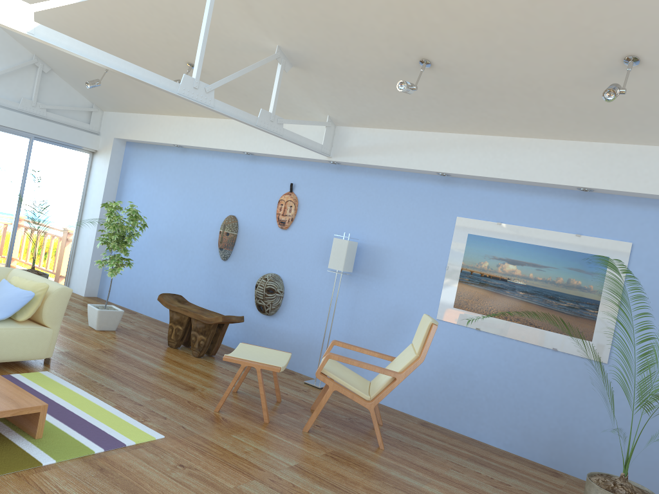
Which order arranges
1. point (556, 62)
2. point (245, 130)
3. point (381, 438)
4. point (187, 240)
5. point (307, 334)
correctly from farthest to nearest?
point (187, 240) > point (245, 130) > point (307, 334) > point (381, 438) > point (556, 62)

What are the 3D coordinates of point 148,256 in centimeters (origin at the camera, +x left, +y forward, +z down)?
(234, 741, 13)

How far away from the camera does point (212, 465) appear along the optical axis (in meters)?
3.36

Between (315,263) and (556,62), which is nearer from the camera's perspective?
(556,62)

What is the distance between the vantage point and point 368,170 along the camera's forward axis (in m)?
5.69

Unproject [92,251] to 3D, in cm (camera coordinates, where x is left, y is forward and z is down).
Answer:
(322, 777, 6)

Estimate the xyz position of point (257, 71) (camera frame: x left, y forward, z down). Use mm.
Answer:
(678, 5344, -1648)

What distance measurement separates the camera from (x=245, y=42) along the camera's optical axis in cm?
498

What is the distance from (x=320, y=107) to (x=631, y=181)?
2.78 m

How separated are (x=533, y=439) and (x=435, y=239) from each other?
1858 millimetres

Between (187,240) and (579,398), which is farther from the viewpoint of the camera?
(187,240)

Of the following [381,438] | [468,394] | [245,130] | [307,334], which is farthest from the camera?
[245,130]

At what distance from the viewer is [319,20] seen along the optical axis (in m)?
4.32

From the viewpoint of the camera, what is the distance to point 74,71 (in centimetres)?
703

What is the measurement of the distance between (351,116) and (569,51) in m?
2.22

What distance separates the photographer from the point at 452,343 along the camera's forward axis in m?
5.04

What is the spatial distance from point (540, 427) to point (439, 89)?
2.81m

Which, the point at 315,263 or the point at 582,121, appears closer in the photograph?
the point at 582,121

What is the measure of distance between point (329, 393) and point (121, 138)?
5.11m

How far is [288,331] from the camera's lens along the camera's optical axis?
605cm

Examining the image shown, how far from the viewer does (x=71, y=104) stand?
7.59 meters

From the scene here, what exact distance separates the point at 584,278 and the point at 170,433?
327cm

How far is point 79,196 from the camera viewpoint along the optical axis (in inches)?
312
